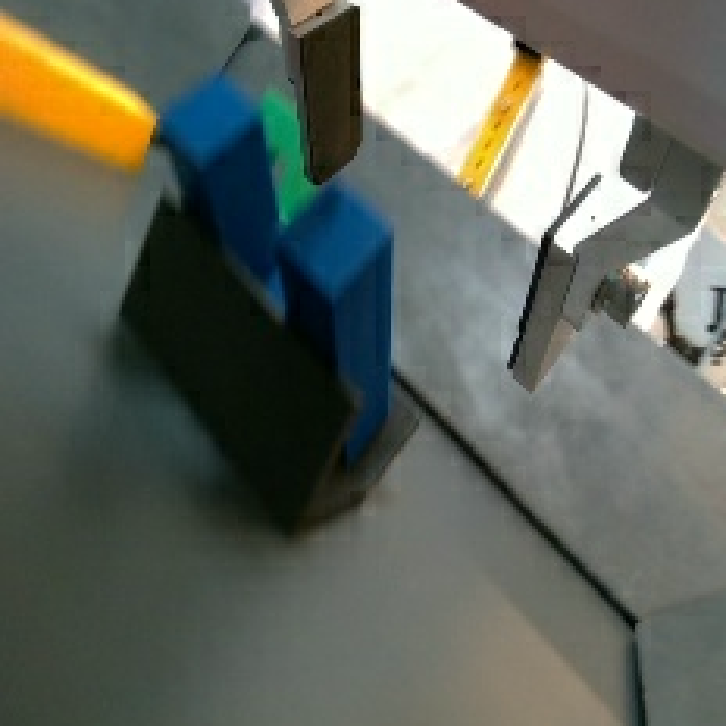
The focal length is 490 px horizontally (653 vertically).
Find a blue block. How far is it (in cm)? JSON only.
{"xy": [336, 261], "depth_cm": 16.1}
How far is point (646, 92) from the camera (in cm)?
6.6
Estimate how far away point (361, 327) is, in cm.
17.9
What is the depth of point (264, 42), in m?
0.63
